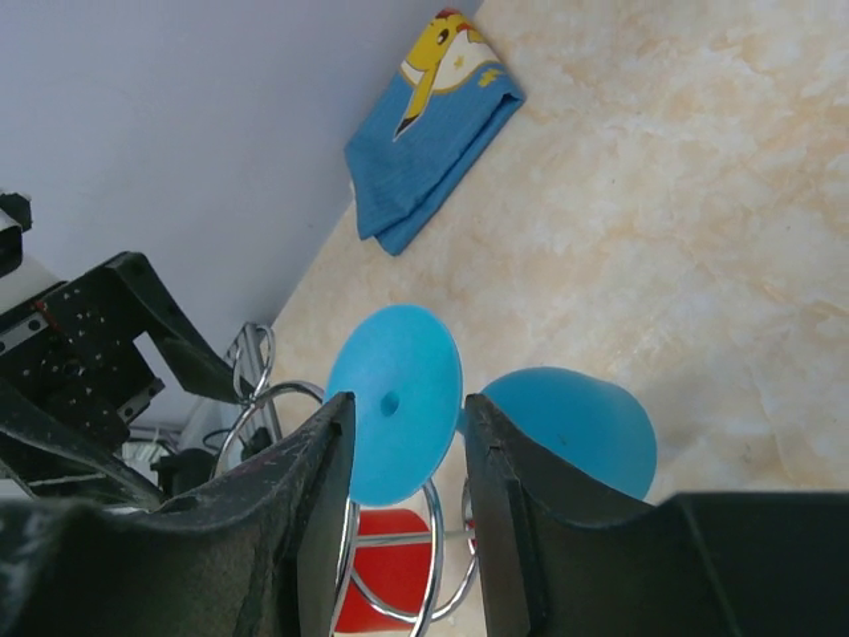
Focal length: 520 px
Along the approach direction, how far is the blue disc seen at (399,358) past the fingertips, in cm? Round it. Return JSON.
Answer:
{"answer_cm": 3}
